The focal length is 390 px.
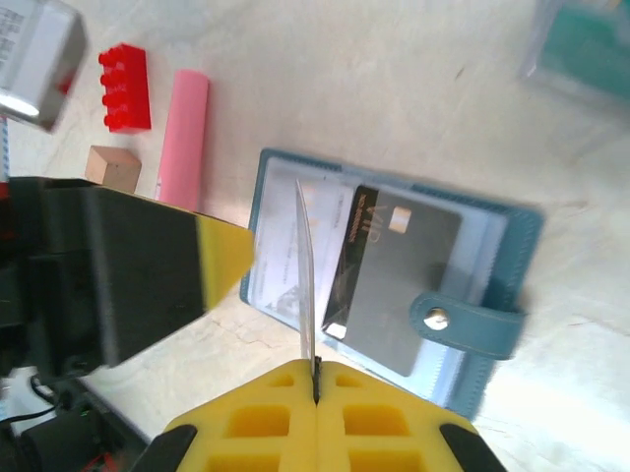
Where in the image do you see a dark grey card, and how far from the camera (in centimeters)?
(395, 285), 19.0 centimeters

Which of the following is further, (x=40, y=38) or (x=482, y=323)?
(x=482, y=323)

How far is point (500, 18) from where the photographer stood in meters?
0.162

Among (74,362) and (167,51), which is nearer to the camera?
(74,362)

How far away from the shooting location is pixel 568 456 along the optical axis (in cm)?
16.3

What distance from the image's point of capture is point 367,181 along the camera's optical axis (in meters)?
0.194

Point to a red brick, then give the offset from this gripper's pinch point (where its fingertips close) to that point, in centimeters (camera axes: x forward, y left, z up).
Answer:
[124, 88], offset (20.6, 14.6, 15.1)

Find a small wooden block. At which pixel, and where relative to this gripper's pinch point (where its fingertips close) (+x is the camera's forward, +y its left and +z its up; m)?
(113,167), offset (0.217, 0.160, 0.091)

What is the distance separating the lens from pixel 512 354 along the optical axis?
6.37 inches

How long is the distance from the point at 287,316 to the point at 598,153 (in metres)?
0.171

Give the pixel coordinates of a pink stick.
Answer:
[182, 138]

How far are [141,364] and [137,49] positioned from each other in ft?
0.900

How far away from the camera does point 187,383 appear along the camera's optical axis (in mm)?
320

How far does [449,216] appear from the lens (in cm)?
17.2

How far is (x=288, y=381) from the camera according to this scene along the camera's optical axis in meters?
0.080

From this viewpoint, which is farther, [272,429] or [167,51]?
[167,51]

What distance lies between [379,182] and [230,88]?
13.1cm

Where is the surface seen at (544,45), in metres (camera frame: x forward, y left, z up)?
(0.140, -0.086, 0.070)

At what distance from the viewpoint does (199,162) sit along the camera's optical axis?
27.0 centimetres

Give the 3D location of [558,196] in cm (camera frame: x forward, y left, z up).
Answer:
(15.6, -10.1, 1.7)

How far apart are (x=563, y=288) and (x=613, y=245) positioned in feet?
0.080
